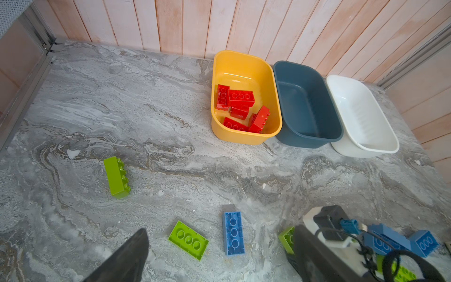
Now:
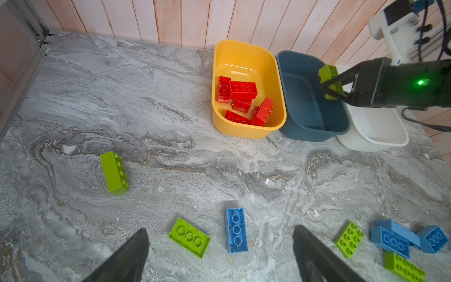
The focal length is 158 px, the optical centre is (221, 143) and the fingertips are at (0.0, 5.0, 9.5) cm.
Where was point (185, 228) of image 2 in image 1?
[184, 230]
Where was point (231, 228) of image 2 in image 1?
[229, 231]
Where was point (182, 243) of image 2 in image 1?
[181, 245]
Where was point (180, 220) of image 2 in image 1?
[180, 223]
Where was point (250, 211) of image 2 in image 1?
[247, 215]
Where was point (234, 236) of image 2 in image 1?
[231, 239]
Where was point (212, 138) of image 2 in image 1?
[211, 144]
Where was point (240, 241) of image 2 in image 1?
[237, 244]
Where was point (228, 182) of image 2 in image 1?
[226, 187]
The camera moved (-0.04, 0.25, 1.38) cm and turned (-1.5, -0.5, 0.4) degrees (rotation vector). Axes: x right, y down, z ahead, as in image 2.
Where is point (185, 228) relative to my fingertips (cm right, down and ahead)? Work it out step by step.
In image 1: (184, 230)
Lens distortion: small
Corrected for the turn = (184, 230) rotated by (1.5, 0.5, -0.4) degrees = (187, 225)
Parallax in y = 225 − 228 = -3 px, too small to triangulate
Depth ≈ 26.5 cm
Right of the camera ≈ -6.0 cm
Down from the camera ≈ 13.2 cm
From the fingertips = (right, down, depth) − fingertips = (-6.0, 13.2, 26.5) − (0.0, 5.0, 9.5) = (-6.0, 8.2, 17.0) cm
Between the fingers? no
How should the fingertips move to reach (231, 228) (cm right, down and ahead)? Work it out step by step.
In image 1: (229, 231)
Lens distortion: small
Corrected for the turn = (229, 231) rotated by (1.5, 0.5, -0.4) degrees = (231, 226)
Parallax in y = 226 − 228 = -2 px, too small to triangulate
Depth ≈ 26.9 cm
Right of the camera ≈ 1.7 cm
Down from the camera ≈ 13.5 cm
From the fingertips = (right, down, depth) − fingertips = (1.7, 13.5, 26.9) − (0.0, 5.0, 9.5) = (1.7, 8.5, 17.4) cm
Between the fingers? no
